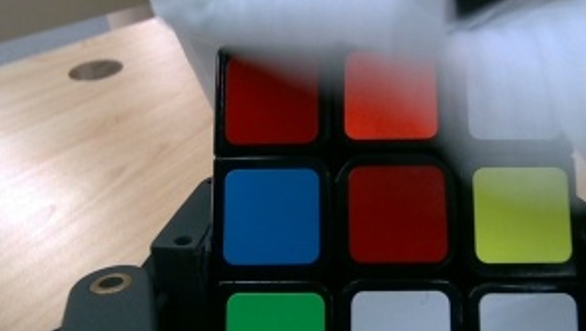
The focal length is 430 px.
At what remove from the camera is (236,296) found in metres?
0.07

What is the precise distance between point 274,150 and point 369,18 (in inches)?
1.06

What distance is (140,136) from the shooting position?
0.34 metres

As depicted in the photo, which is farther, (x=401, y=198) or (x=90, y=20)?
(x=90, y=20)

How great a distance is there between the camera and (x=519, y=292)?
6.6 centimetres

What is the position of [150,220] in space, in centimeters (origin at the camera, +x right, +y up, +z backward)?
(-8.3, -3.3, -26.1)

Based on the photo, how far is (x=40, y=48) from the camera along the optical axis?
5.168ft

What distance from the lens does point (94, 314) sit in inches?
2.43

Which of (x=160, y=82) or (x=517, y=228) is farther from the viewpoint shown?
(x=160, y=82)

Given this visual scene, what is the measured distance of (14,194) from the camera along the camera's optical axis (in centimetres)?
28.8

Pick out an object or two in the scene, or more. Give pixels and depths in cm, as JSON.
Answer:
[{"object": "multicoloured puzzle cube", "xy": [397, 244], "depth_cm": 6.9}]

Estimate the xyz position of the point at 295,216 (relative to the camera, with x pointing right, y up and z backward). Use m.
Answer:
(0.001, -0.008, -0.071)

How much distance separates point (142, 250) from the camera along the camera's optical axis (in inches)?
9.50

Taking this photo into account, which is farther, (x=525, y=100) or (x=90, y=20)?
(x=90, y=20)

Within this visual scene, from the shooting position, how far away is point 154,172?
300 mm

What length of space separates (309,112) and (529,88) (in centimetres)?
3.6

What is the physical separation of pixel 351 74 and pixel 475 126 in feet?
0.07
